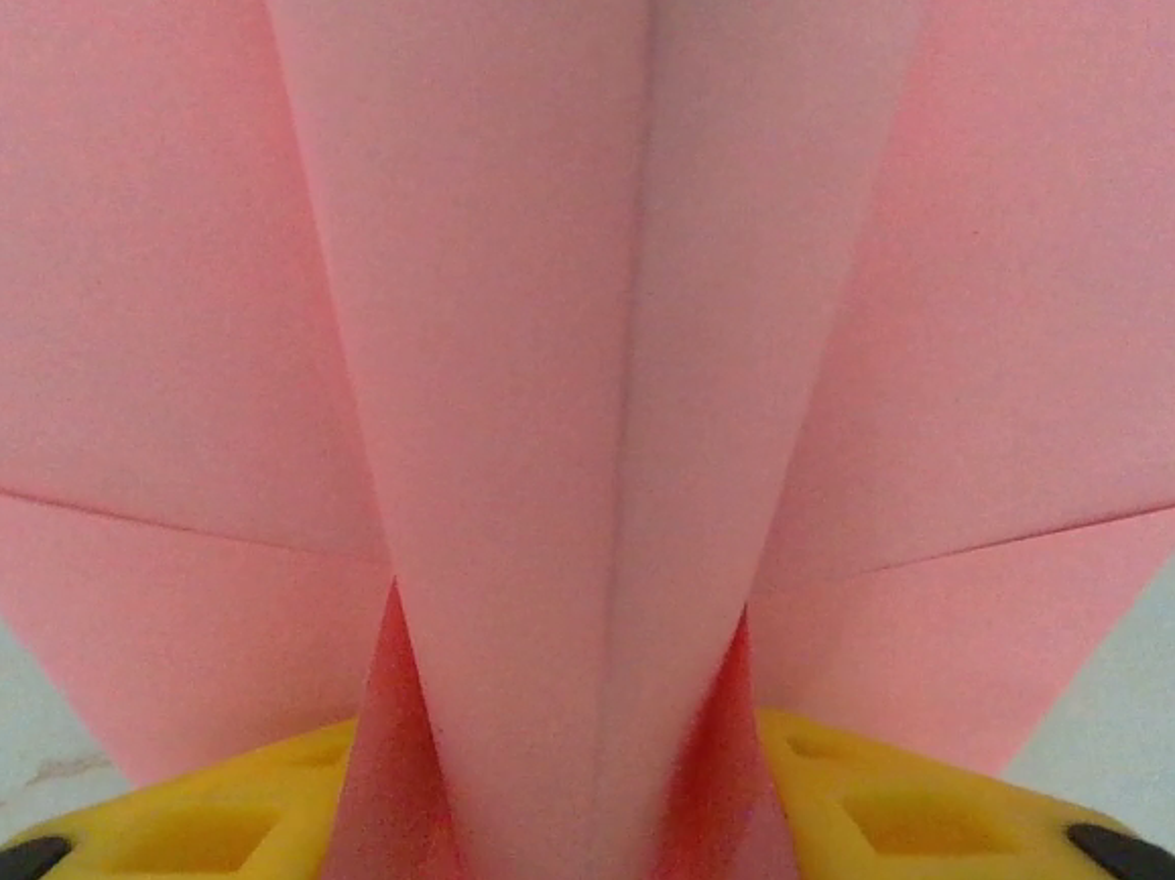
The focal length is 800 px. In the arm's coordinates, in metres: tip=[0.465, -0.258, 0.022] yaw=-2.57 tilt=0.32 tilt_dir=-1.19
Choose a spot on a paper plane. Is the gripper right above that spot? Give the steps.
Paper plane: pixel (590, 372)
Going straight down, the gripper lands at: (563, 749)
Error right in the image: about 0.001 m
Error up in the image: about 0.044 m
Image right, in the arm's axes = (cos(yaw), sin(yaw)) = (cos(-2.57), sin(-2.57)) = (-0.841, -0.541)
Image up, in the arm's axes = (-sin(yaw), cos(yaw)) = (0.541, -0.841)
Move = error right * image right + error up * image up = 0.001 * (-0.841, -0.541) + 0.044 * (0.541, -0.841) = (0.023, -0.038) m
New position = tip + move = (0.465, -0.258) + (0.023, -0.038) = (0.488, -0.296) m
Distance to move = sqrt(0.023^2 + (-0.038)^2) = 0.044 m
Lined up (within 0.02 m)? 0.044 >= 0.02, so no
